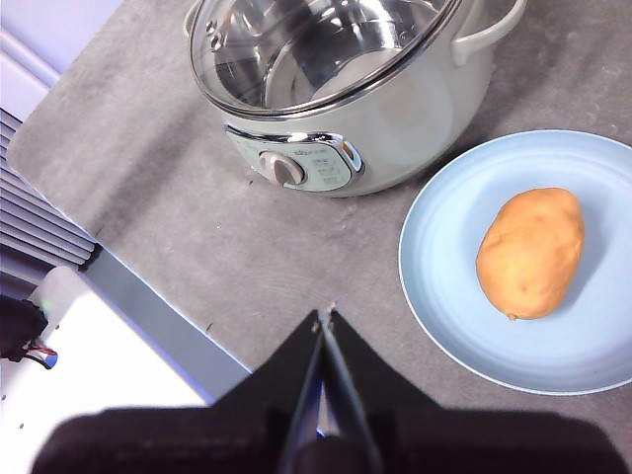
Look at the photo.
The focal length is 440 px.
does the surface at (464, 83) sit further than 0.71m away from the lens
No.
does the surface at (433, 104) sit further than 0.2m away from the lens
Yes.
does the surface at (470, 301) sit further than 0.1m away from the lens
Yes.
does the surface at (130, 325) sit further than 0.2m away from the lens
Yes.
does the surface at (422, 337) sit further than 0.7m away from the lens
No.
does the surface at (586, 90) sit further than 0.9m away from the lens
No.
